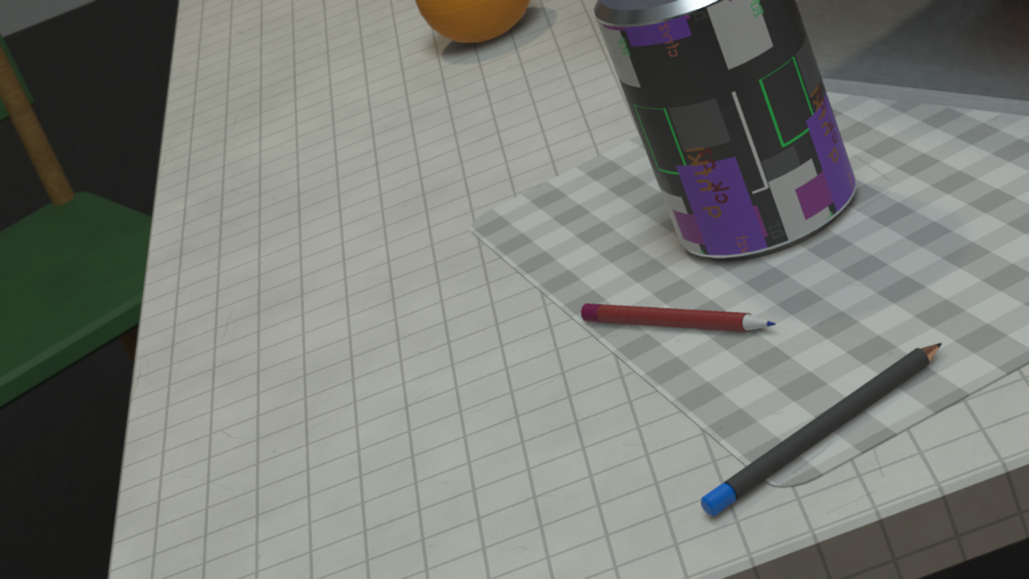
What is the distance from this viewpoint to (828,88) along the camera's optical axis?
40.14 inches

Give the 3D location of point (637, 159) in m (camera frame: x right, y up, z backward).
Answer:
(0.055, 0.058, -1.032)

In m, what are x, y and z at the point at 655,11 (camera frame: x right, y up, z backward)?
(0.052, 0.103, -0.860)

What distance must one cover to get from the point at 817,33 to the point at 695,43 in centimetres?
22.1

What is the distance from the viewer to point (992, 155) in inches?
35.71

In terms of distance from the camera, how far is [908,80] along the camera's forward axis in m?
0.982

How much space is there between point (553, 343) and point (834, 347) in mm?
130

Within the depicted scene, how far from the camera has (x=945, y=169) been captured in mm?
911

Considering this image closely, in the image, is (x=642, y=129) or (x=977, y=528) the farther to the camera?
(x=642, y=129)

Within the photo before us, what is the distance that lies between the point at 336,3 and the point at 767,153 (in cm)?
59.0

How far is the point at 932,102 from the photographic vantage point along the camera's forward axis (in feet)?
3.177

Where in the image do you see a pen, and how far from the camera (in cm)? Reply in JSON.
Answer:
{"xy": [673, 318], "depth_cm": 87.2}

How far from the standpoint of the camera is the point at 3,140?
15.515 feet

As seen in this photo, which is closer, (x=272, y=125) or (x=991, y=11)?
(x=991, y=11)

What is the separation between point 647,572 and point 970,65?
0.333 metres

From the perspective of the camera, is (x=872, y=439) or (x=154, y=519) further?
(x=154, y=519)

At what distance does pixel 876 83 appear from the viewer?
992 mm

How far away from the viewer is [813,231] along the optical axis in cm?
89.7
